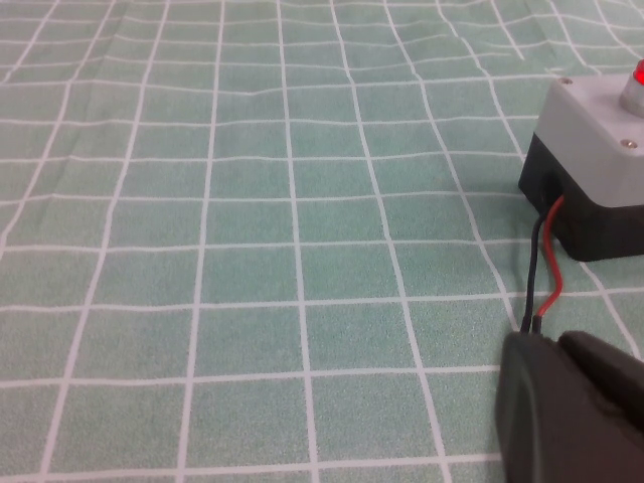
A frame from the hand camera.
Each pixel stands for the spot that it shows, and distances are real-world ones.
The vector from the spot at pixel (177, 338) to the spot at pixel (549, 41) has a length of 39.4cm.
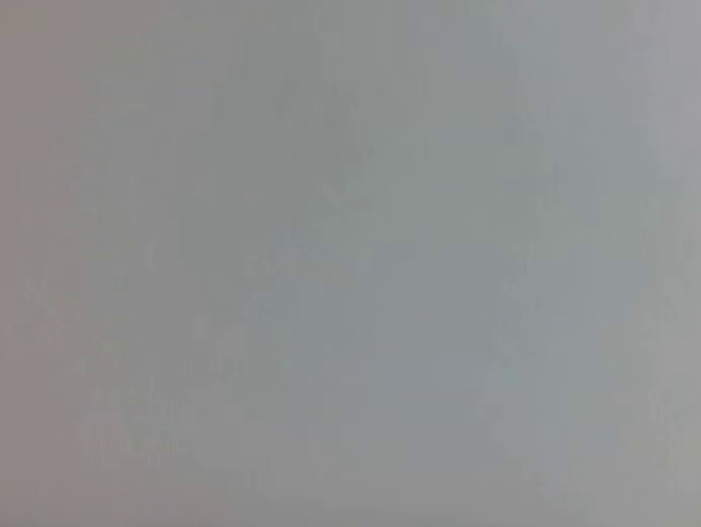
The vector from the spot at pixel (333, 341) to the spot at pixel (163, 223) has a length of 12.2cm.
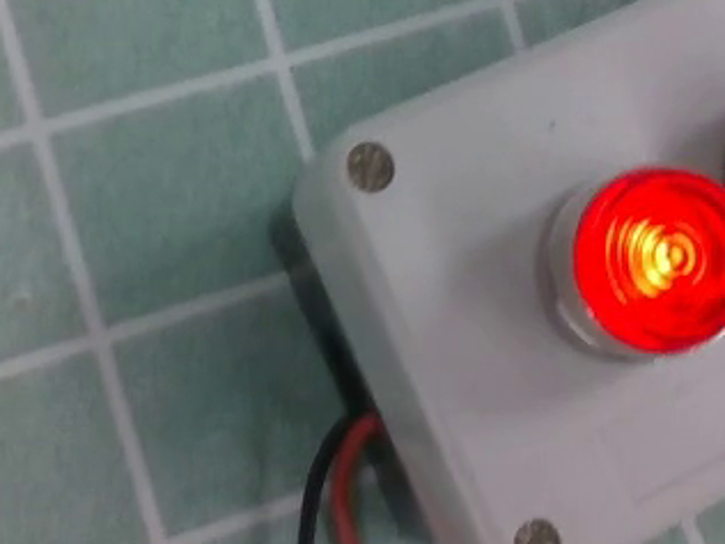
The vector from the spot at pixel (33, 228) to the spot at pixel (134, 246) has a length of 1.8cm.
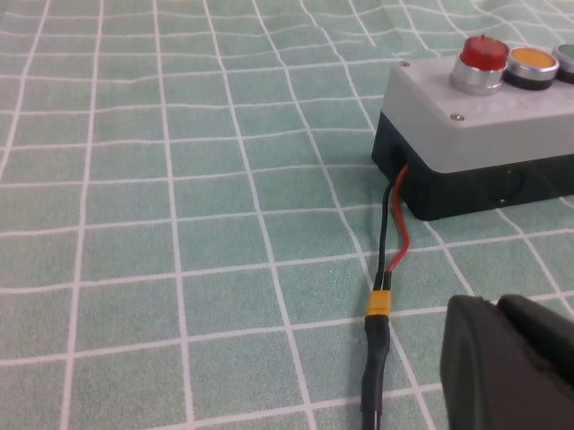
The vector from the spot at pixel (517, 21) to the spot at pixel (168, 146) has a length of 38.7cm.
